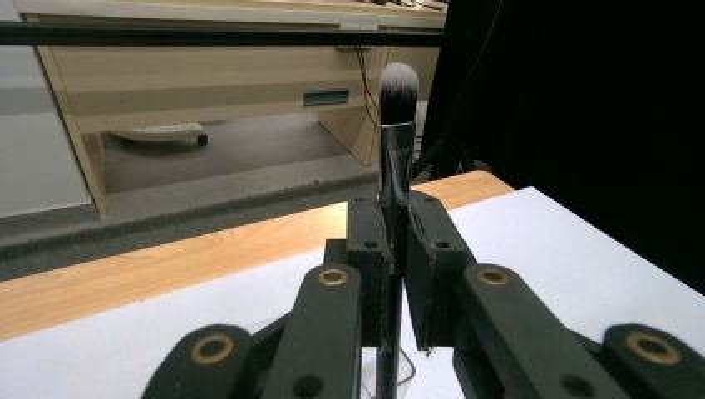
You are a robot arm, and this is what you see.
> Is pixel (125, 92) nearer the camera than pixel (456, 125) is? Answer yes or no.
yes
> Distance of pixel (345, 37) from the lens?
42.2 inches
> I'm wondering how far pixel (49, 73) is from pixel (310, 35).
29.4 inches
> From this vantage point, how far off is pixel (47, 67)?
39.6 inches
